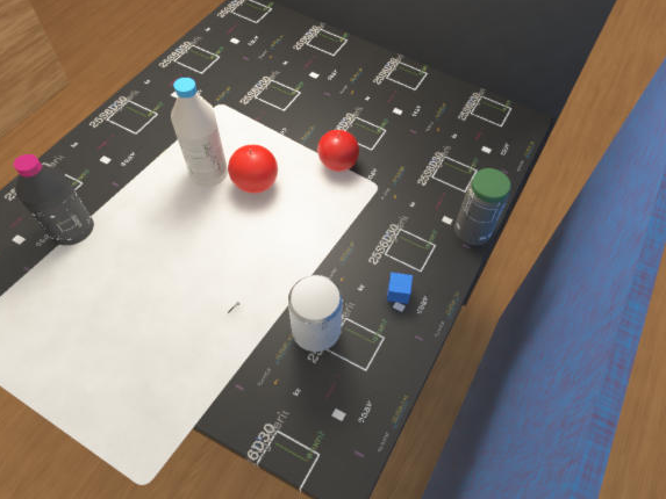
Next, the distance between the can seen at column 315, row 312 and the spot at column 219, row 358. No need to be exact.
About 180 mm.
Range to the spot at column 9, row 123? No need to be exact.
About 2201 mm.
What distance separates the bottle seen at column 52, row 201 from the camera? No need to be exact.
About 835 mm.
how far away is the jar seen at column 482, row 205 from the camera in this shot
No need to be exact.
About 833 mm.
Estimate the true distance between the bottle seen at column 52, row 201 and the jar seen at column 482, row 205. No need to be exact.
About 631 mm.
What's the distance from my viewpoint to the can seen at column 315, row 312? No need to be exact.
About 743 mm.
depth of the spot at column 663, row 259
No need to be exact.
About 1953 mm.
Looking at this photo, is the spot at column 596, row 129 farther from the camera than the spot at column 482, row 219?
Yes.
